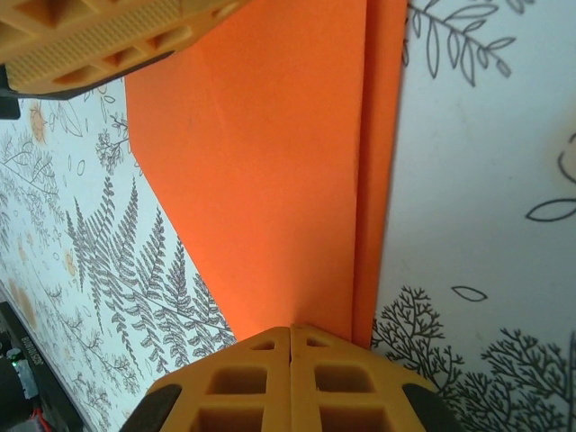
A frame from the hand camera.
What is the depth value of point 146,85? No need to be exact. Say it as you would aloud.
one hundred fourteen millimetres
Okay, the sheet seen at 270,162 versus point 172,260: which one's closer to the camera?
the sheet seen at 270,162
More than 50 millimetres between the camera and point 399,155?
yes
